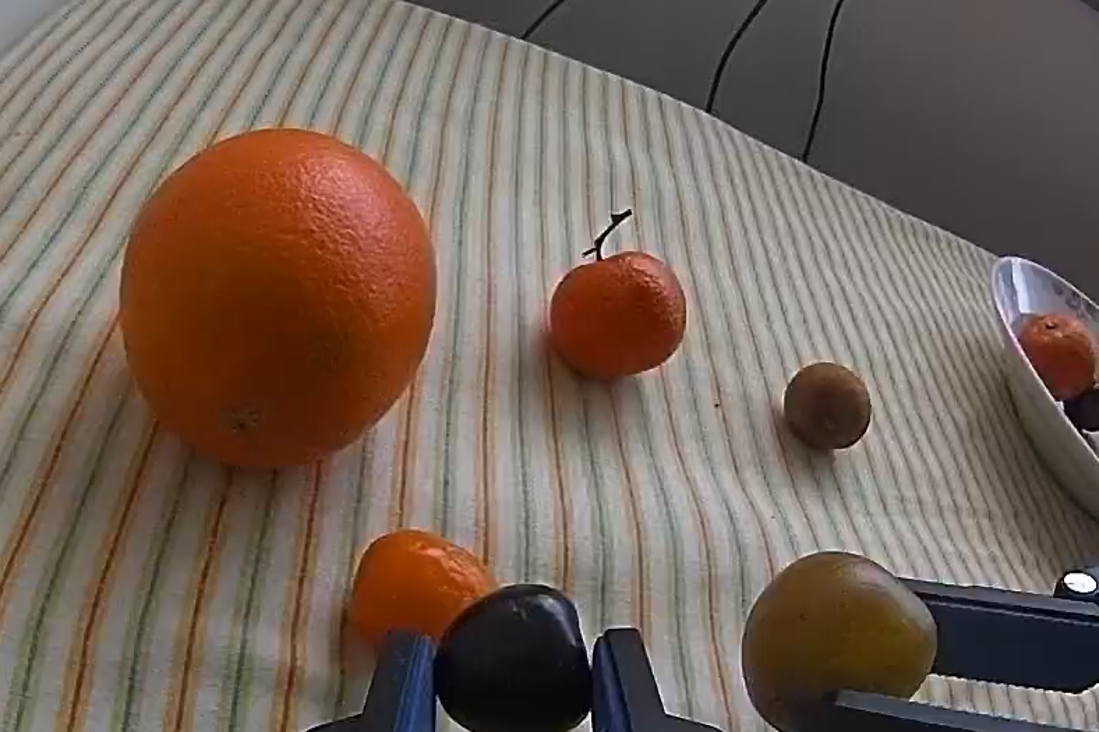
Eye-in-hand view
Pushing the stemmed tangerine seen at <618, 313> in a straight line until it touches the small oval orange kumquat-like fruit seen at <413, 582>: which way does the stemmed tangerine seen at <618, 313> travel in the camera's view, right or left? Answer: Left.
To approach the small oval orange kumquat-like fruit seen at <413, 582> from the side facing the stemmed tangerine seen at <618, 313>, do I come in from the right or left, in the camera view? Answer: Right.
